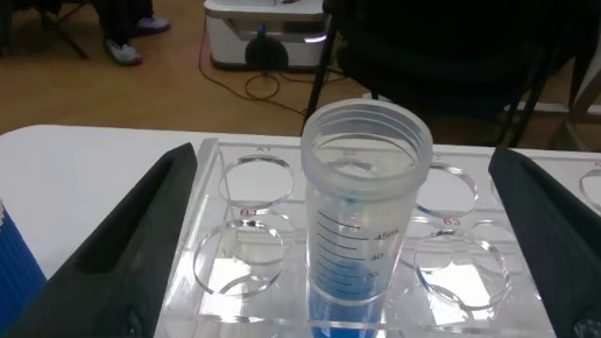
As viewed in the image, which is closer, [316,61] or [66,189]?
[66,189]

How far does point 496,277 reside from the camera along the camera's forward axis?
18.3 centimetres

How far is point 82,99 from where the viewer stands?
1626 millimetres

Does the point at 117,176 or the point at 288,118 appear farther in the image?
the point at 288,118

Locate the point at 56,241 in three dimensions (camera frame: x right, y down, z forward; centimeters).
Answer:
(-13.6, 4.1, 21.2)

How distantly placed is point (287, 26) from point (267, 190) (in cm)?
158.9

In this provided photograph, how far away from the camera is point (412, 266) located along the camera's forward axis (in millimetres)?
187

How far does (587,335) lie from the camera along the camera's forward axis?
0.079 meters

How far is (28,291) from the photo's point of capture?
154 mm

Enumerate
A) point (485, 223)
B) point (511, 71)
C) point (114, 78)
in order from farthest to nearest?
point (114, 78), point (511, 71), point (485, 223)

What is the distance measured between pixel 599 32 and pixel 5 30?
7.461 feet

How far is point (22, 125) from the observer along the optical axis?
148.9 cm

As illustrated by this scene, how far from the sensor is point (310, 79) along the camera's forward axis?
69.04 inches

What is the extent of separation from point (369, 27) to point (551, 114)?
3.680 feet

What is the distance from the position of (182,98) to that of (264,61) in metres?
0.408

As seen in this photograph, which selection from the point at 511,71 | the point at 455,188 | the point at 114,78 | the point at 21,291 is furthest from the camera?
the point at 114,78

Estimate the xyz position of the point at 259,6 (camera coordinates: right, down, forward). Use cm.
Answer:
(-17.9, -71.0, 165.2)

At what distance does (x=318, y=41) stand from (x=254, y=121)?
509 millimetres

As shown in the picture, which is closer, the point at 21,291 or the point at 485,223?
the point at 21,291

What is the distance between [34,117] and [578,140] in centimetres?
200.1

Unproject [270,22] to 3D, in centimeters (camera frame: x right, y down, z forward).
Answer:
(-12.9, -64.6, 166.9)

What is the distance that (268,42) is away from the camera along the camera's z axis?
1.681 m

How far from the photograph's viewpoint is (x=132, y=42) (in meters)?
2.037
